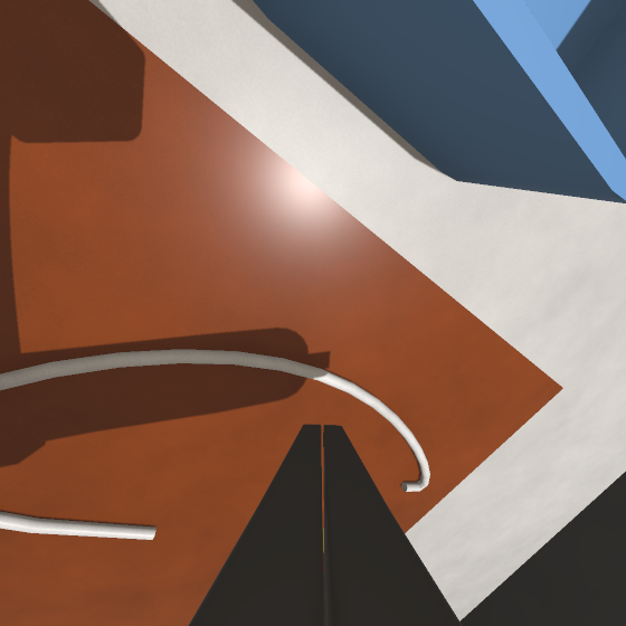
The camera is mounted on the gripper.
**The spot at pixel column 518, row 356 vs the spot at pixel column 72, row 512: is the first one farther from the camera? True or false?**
True.

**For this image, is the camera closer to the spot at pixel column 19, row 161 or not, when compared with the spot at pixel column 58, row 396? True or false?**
True.

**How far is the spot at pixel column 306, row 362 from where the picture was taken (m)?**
0.160 m.

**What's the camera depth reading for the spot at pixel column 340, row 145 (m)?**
0.116 m.

